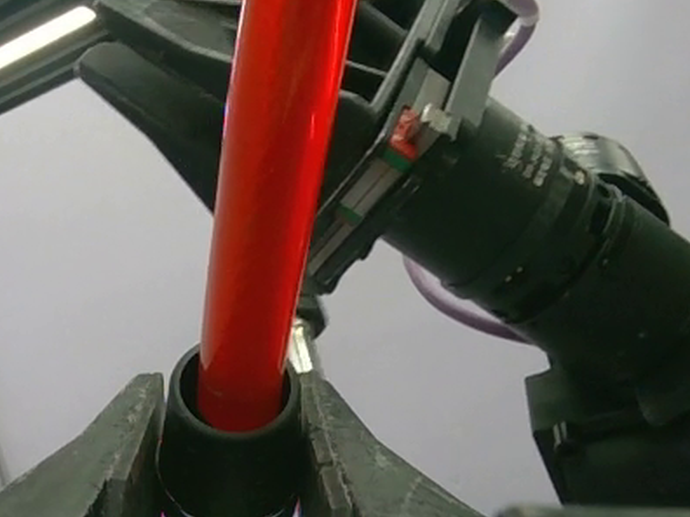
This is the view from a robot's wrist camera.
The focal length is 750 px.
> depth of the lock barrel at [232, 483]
11.2 cm
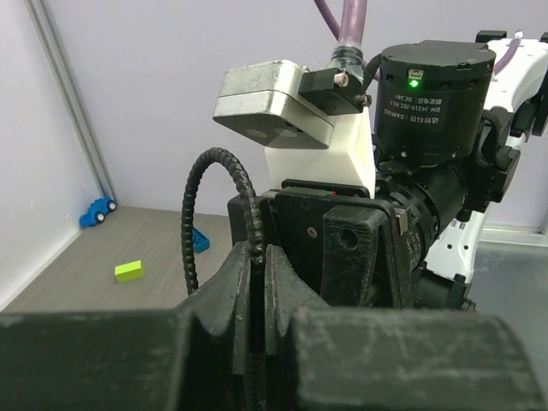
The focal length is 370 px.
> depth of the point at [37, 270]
76.6 cm
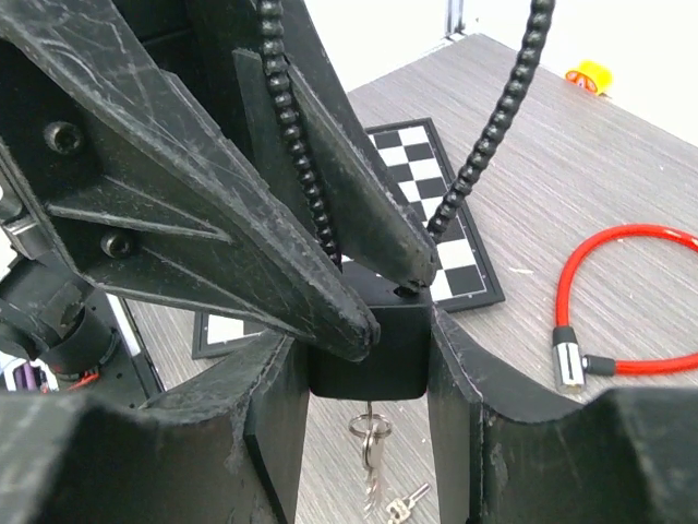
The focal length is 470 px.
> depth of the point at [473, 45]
80.8 cm
